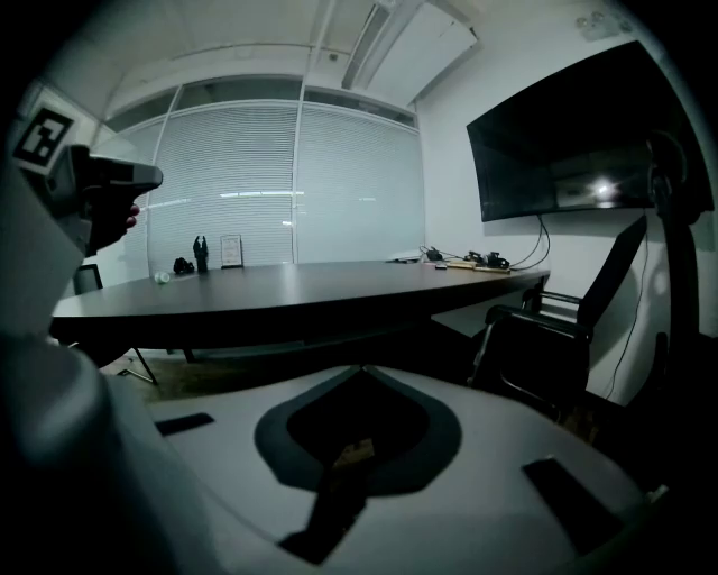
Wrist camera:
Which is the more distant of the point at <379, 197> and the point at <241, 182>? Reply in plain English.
The point at <379, 197> is farther.
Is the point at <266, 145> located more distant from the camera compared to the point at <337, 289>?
yes
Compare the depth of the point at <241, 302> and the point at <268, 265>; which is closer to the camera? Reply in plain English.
The closer one is the point at <241, 302>.
